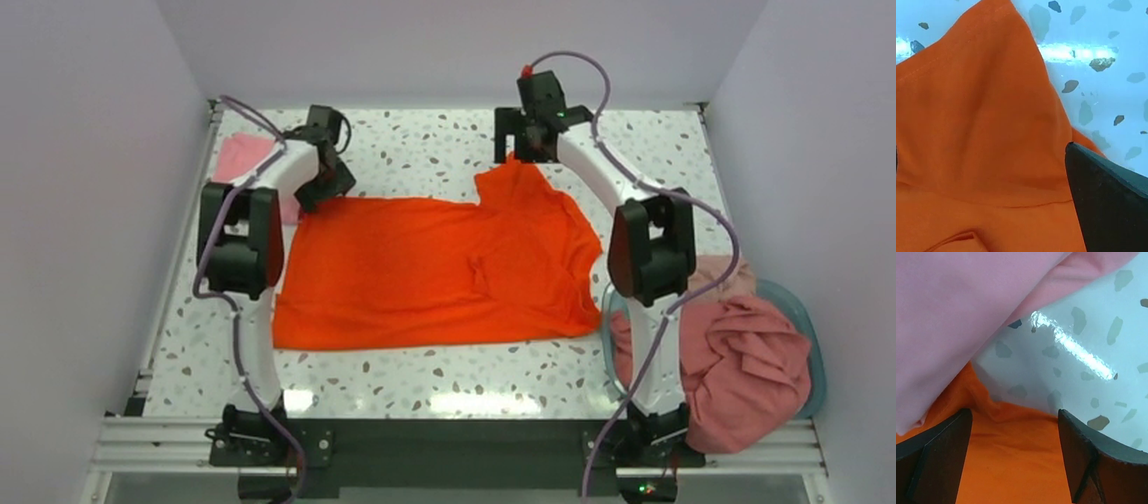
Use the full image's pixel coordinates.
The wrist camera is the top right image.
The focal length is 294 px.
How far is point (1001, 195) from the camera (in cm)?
24.9
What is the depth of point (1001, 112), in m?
0.232
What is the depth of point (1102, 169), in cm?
10.4
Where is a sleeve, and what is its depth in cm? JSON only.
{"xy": [977, 96], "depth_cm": 22.9}
